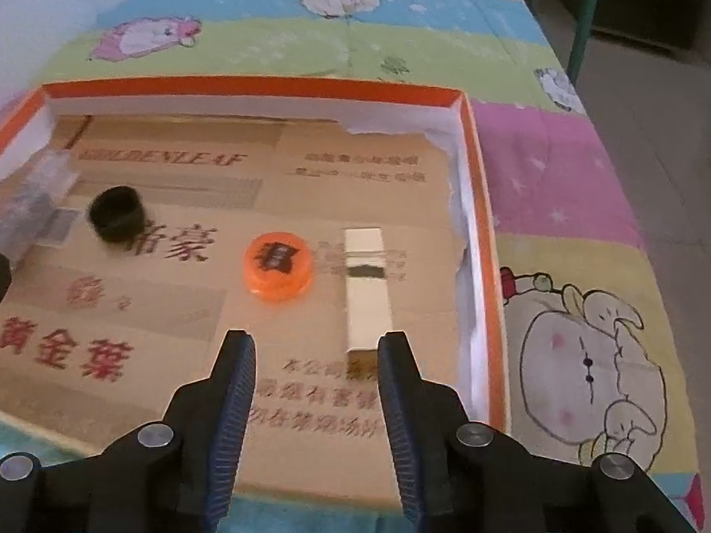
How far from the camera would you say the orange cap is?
20.1 cm.

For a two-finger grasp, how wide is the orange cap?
2.9 cm.

